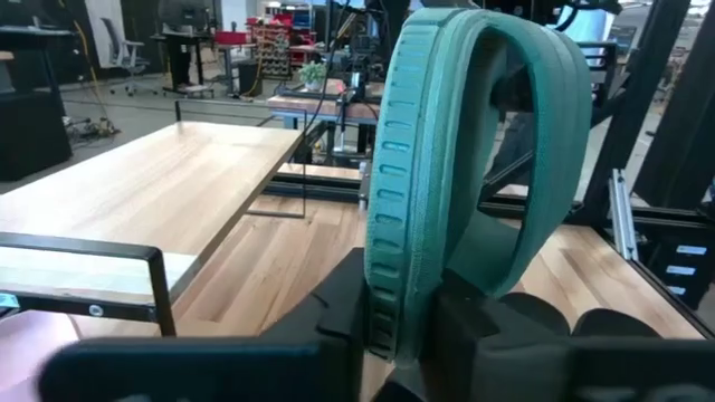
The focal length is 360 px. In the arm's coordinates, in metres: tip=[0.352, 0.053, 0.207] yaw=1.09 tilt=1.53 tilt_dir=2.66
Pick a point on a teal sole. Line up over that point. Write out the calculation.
Teal sole: pixel (408, 201)
Where the gripper would land: (393, 267)
Gap right in the image ≈ -0.001 m
Gap up in the image ≈ -0.020 m (as if seen from straight overhead; perspective puts the point's pixel above the landing spot)
Image right, in the arm's axes = (cos(yaw), sin(yaw)) = (cos(1.09), sin(1.09)) = (0.462, 0.887)
Image up, in the arm's axes = (-sin(yaw), cos(yaw)) = (-0.887, 0.462)
Move = gap right × image right + gap up × image up = -0.001 × (0.462, 0.887) + (-0.020) × (-0.887, 0.462) = (0.017, -0.010) m
New position = tip + move = (0.352, 0.053) + (0.017, -0.010) = (0.369, 0.043) m
Distance to move = √(0.017² + (-0.010)²) = 0.01972 m
Lined up before the move (within 0.02 m)? 0.01972 < 0.02, so yes
